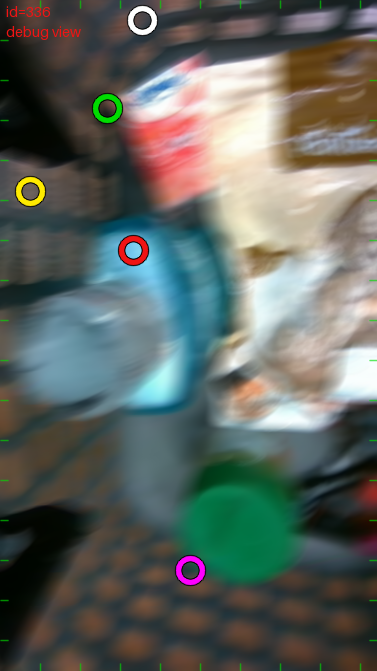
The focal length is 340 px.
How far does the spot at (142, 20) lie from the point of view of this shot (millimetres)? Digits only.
176
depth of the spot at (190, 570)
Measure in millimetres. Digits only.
260
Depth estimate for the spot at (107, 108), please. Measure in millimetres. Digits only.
204
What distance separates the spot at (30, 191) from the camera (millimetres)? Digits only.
159
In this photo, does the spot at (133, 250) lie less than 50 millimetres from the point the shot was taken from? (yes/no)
No.
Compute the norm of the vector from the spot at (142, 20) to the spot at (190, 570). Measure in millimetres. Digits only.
356
